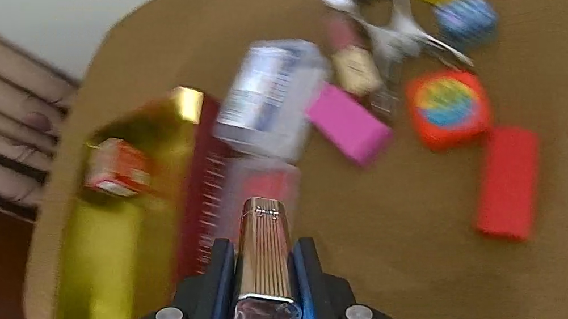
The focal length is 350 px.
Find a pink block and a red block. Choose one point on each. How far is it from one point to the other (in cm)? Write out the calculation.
Pink block: at (348, 127), depth ≈ 21.7 cm
Red block: at (507, 189), depth ≈ 14.7 cm
Gap in the image plane ≈ 7.9 cm
Depth gap = 21.7 - 14.7 = 7.0 cm
Straight-line distance = √(gap in the image plane² + depth gap²) = √(7.9² + 7.0²) = 10.6 cm
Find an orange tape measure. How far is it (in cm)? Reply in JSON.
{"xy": [450, 110], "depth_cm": 17.7}
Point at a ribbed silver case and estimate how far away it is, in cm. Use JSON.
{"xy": [266, 263], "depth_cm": 10.1}
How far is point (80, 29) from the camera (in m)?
0.665
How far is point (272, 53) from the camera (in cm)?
25.5
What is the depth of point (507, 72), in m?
0.175
